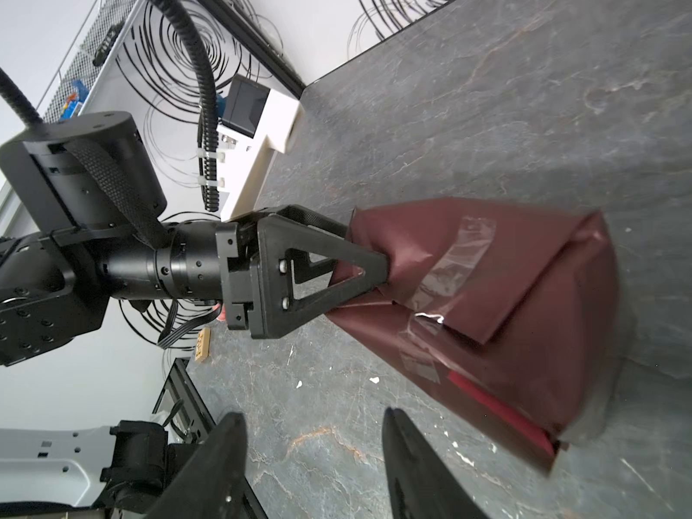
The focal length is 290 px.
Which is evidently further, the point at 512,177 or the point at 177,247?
the point at 512,177

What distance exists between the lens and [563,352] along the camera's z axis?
11.1 cm

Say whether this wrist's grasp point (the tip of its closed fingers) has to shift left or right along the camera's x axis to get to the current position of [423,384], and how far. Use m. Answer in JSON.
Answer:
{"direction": "right", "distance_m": 0.048}

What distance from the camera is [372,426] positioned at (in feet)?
0.952

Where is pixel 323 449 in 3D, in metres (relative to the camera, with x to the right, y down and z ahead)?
(-0.026, 0.193, 0.316)

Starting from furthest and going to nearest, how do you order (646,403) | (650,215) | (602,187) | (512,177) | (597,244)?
1. (512,177)
2. (602,187)
3. (650,215)
4. (646,403)
5. (597,244)

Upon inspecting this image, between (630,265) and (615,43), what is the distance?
19.5cm

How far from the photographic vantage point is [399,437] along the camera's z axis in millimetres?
84

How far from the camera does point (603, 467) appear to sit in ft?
0.626

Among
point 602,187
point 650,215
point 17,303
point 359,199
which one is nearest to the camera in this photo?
point 17,303

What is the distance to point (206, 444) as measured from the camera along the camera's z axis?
0.240 ft

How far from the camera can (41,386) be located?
500 mm

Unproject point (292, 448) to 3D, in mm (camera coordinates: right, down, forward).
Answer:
(-66, 211, 343)

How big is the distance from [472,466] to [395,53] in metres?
0.555

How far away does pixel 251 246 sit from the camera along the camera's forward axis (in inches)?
7.35

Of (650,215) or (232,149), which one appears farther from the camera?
(650,215)

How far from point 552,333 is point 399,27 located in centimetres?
63.2

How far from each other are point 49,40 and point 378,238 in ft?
2.276

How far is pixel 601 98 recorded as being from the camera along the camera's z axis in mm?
271

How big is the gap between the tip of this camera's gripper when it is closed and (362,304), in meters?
0.086

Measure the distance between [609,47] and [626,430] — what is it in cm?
29.1

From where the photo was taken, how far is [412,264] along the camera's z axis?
170mm

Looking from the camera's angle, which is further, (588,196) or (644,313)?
(588,196)

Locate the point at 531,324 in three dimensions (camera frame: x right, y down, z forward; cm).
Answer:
(6.9, 2.3, 11.8)

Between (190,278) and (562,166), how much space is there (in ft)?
1.027

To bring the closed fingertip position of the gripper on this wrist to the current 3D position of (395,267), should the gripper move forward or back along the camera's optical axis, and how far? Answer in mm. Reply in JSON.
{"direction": "forward", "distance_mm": 83}

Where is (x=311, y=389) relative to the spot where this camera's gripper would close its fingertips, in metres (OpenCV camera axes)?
(-0.034, 0.099, 0.263)
